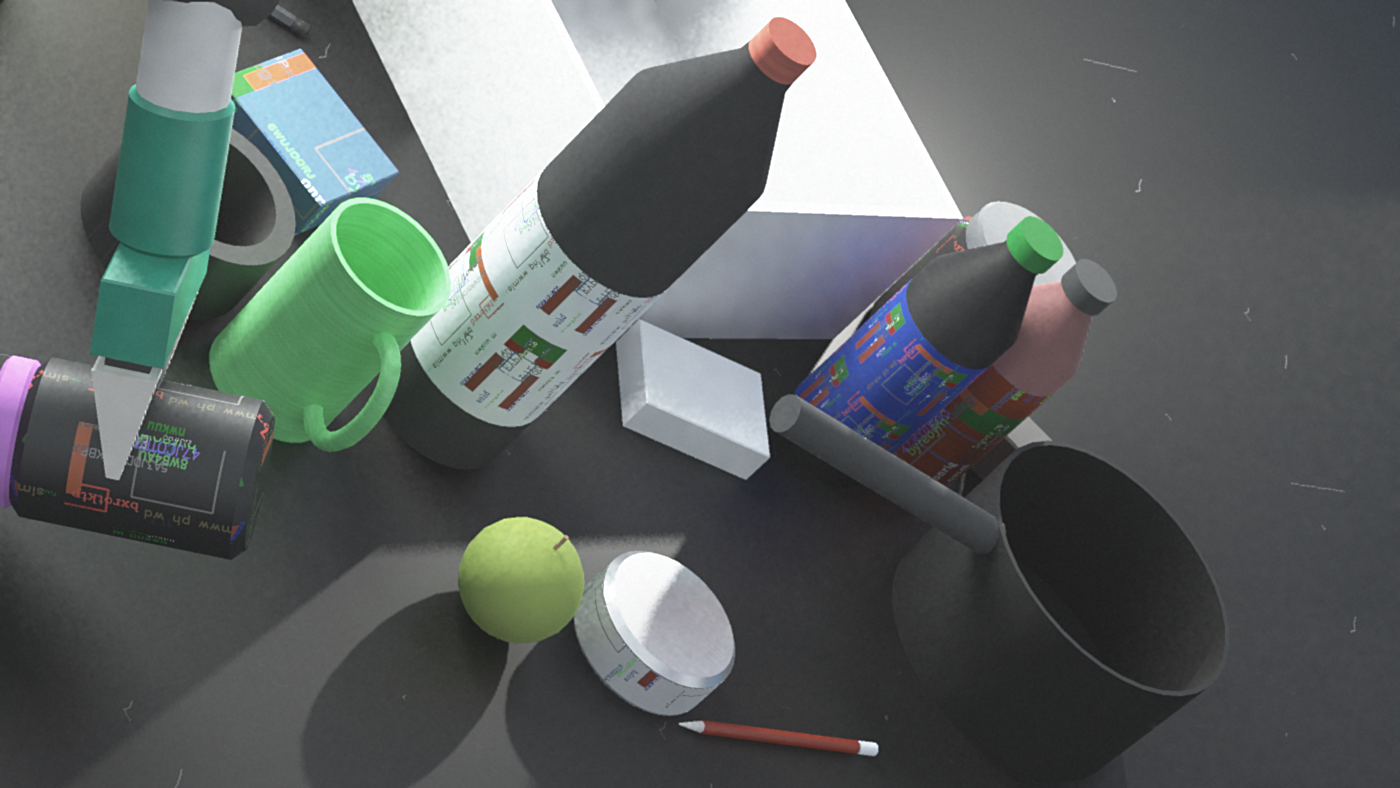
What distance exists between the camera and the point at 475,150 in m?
2.54

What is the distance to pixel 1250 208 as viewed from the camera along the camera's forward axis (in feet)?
10.19

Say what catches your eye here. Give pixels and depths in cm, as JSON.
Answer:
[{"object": "bottle", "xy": [594, 244], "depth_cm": 230.5}, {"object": "box", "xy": [308, 137], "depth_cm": 245.7}]

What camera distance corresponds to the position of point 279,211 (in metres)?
2.37

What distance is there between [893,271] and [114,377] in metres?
0.71

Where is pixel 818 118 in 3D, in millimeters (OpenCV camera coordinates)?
(70, -162, 2703)

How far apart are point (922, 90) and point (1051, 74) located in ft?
0.48

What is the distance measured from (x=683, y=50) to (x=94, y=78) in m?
0.47

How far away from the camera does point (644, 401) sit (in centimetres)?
251.6

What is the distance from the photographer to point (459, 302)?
2362mm

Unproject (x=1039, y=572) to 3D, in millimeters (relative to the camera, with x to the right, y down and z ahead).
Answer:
(198, 104, 2682)

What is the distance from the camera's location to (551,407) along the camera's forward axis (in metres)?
2.50

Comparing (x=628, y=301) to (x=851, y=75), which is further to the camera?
(x=851, y=75)

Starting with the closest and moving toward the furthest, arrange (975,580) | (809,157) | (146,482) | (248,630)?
(146,482) < (248,630) < (975,580) < (809,157)

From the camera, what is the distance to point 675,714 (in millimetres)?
2399

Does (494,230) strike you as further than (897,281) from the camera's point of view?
No

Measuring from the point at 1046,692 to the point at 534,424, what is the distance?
31.8 cm

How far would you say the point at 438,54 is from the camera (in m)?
2.56
